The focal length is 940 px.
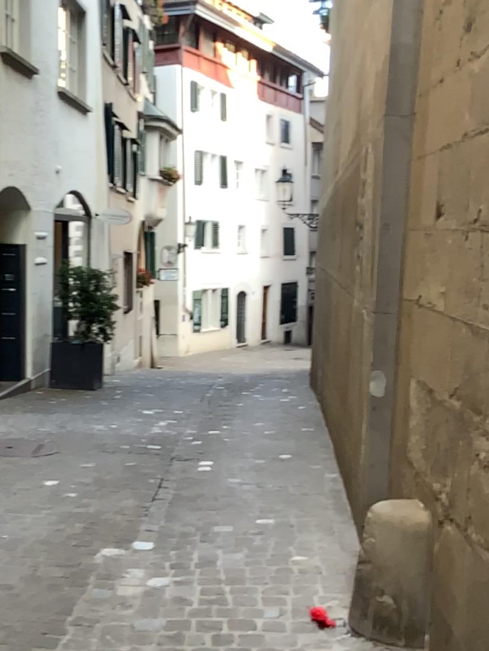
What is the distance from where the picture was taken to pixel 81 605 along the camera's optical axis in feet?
11.9

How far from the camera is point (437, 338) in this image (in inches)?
140

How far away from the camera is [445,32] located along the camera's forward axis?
365 centimetres

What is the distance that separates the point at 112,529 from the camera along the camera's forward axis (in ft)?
15.4

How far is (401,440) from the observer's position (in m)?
4.13

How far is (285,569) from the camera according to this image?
414 centimetres

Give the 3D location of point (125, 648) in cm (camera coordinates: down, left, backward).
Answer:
(111, 41, -324)

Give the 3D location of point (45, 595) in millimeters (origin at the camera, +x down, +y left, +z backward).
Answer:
(1065, 782, -3709)

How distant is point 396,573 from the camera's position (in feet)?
11.2

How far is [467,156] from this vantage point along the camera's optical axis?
3.14m

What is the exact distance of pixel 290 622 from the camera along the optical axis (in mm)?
3519
